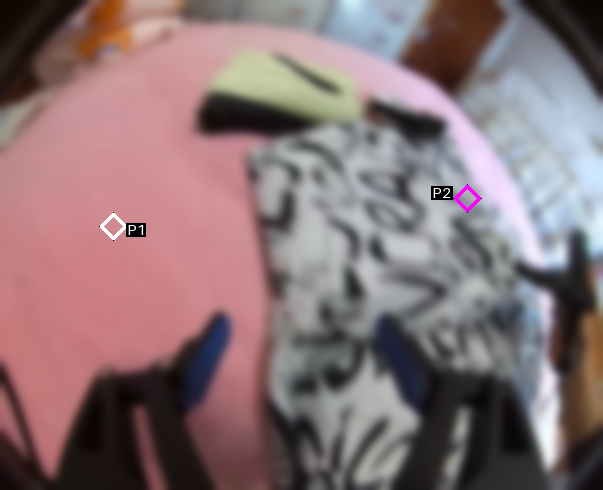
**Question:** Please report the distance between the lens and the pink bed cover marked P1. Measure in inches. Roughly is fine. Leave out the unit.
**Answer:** 7

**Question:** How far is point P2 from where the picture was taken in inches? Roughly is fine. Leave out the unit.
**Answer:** 15

